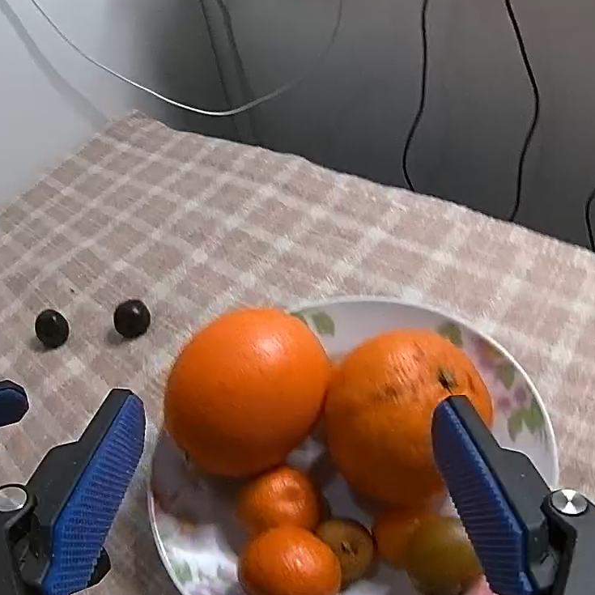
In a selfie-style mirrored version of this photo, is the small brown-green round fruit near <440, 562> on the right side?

no

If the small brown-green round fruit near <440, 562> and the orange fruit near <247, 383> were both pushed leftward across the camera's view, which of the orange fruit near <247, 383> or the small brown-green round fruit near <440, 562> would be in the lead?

the orange fruit

